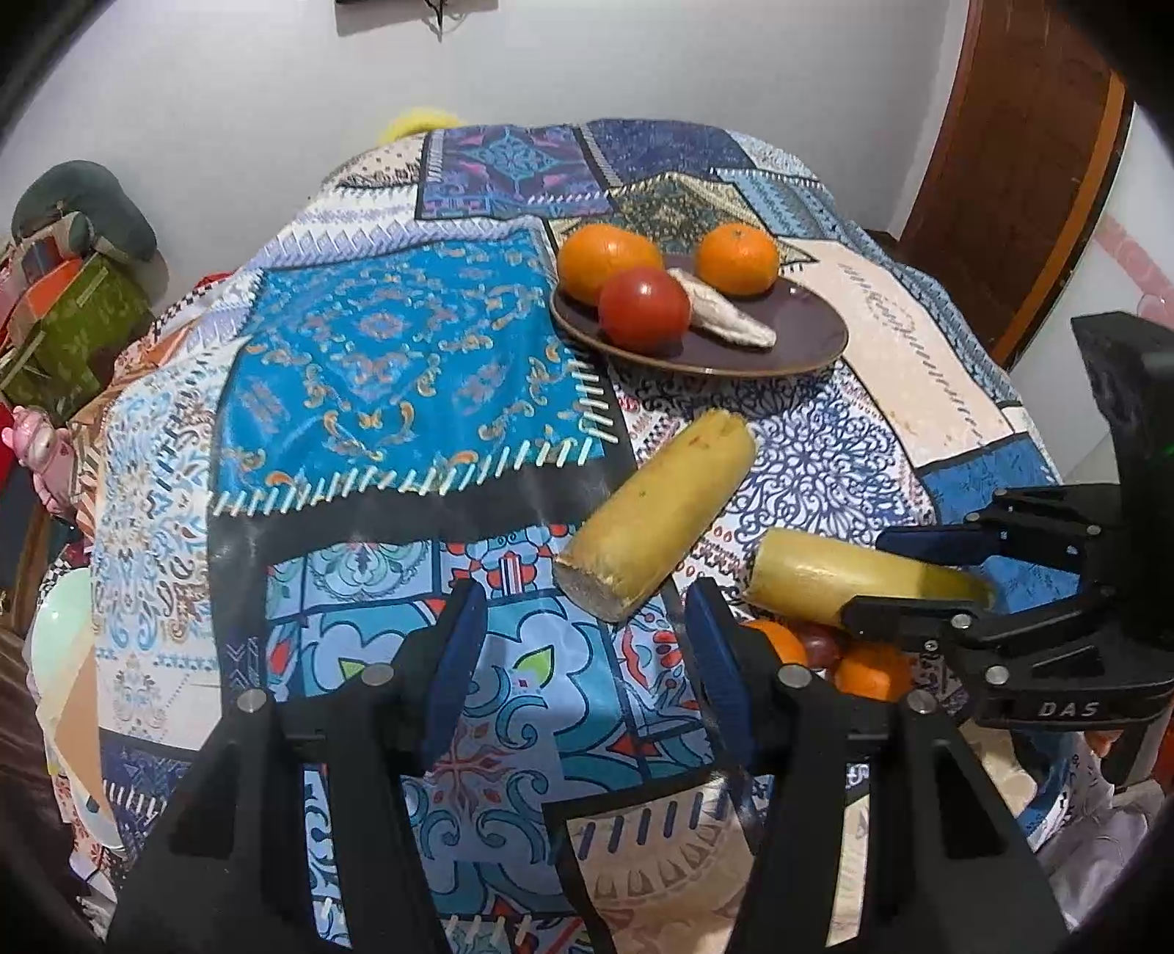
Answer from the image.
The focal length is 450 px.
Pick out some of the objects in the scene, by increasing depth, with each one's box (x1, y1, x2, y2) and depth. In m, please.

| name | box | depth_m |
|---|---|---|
| orange fruit | [743, 619, 809, 666] | 0.139 |
| red tomato | [598, 267, 691, 353] | 0.214 |
| orange fruit | [557, 223, 664, 306] | 0.241 |
| white dried fish piece | [668, 268, 777, 349] | 0.244 |
| brown oval plate | [550, 255, 848, 378] | 0.256 |
| orange fruit | [694, 223, 780, 296] | 0.281 |

